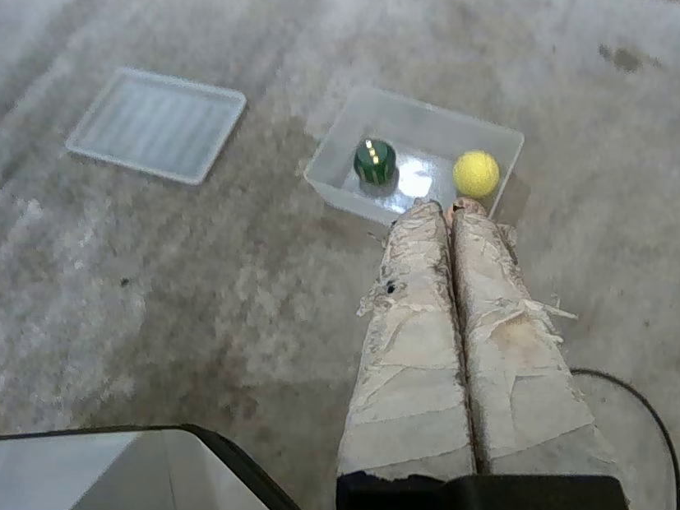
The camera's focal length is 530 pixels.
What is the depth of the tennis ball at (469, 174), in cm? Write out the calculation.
Actual size ≈ 6.2 cm
Opposite edges: (453, 174), (498, 174)
Size in the image = 498 - 453 = 45 px
Depth = focal length · actual size / size in the image = 530 · 6.2 / 45 = 73.0 cm
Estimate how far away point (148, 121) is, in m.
0.900
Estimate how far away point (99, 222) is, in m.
0.828
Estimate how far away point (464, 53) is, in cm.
89.3
